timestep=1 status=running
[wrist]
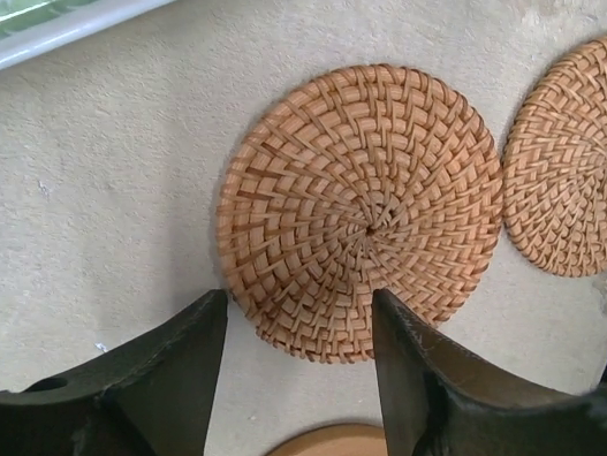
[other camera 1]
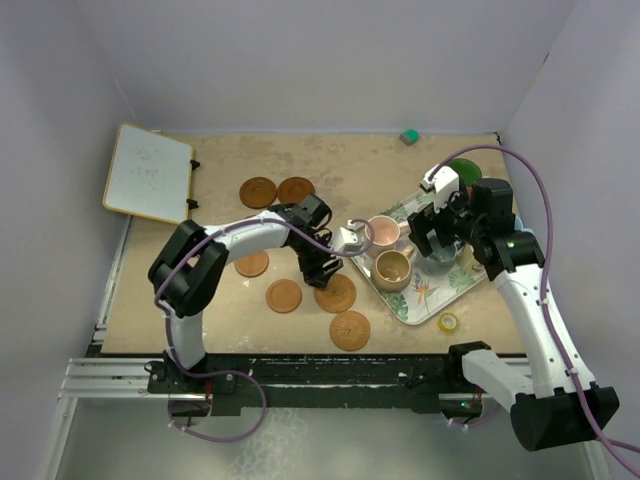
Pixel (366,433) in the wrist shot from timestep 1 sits 19 cm from the camera.
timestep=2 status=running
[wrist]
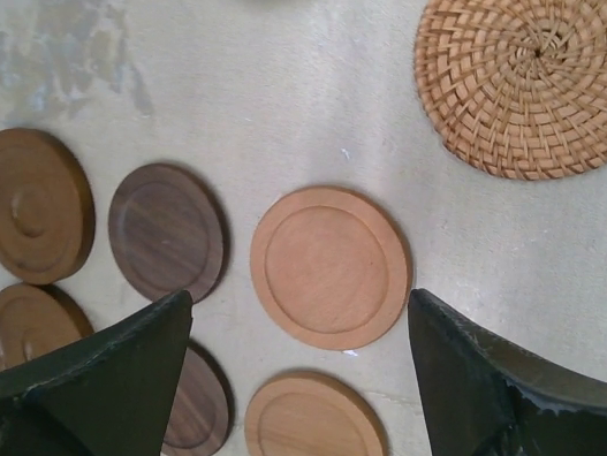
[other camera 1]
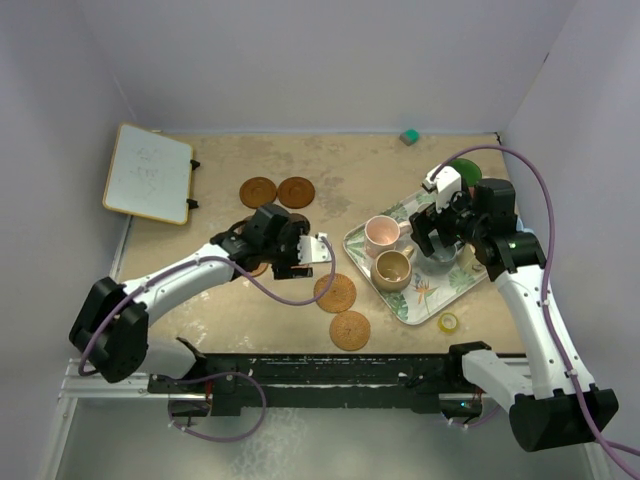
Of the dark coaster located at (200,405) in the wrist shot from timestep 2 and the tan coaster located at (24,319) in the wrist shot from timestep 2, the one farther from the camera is the tan coaster.
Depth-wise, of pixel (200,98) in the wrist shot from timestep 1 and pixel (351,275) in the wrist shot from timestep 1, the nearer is pixel (200,98) in the wrist shot from timestep 1.
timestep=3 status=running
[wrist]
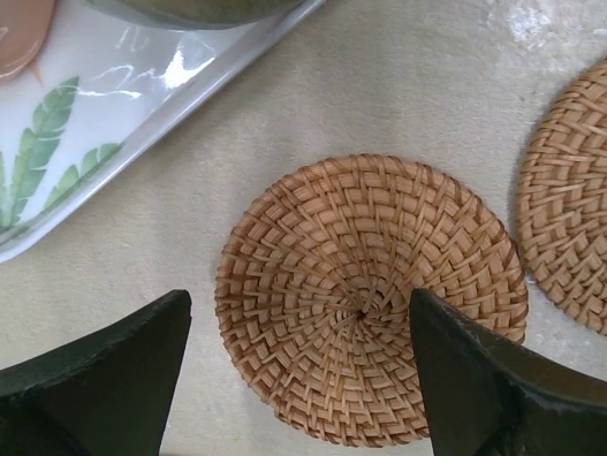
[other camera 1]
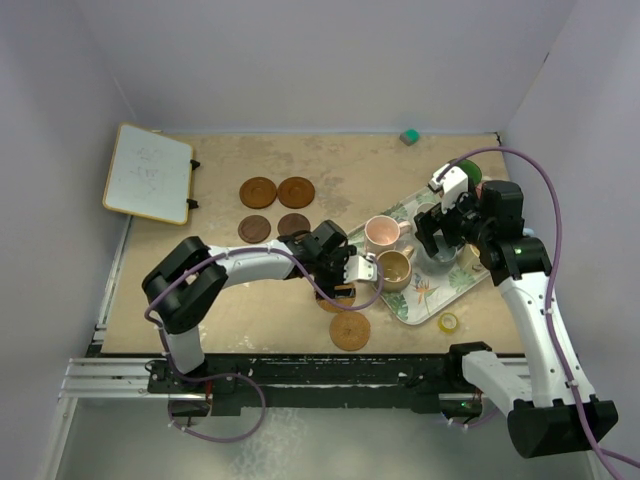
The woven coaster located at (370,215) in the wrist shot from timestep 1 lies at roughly 15 cm from the camera.
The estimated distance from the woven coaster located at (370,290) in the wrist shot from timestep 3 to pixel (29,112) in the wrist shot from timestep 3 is 13 cm.
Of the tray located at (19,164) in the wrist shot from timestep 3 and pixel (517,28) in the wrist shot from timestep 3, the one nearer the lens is pixel (517,28) in the wrist shot from timestep 3.
